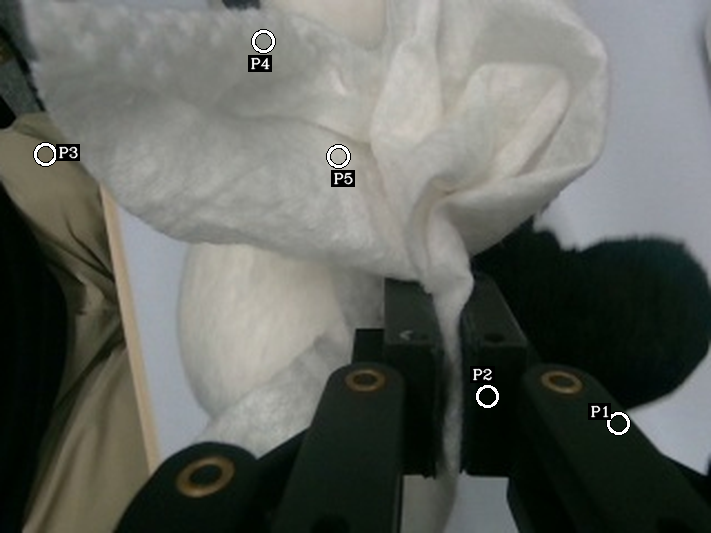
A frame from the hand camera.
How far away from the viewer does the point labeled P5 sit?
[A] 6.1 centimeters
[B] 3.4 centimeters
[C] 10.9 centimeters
[C] 10.9 centimeters
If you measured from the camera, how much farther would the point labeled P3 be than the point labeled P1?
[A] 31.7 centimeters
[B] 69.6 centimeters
[A] 31.7 centimeters
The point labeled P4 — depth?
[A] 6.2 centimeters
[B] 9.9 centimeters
[B] 9.9 centimeters
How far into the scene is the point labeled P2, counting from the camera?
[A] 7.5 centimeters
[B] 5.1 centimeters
[A] 7.5 centimeters
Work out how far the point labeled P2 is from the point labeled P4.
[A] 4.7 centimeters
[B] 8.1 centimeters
[B] 8.1 centimeters
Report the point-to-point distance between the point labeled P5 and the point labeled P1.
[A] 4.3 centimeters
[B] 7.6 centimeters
[B] 7.6 centimeters
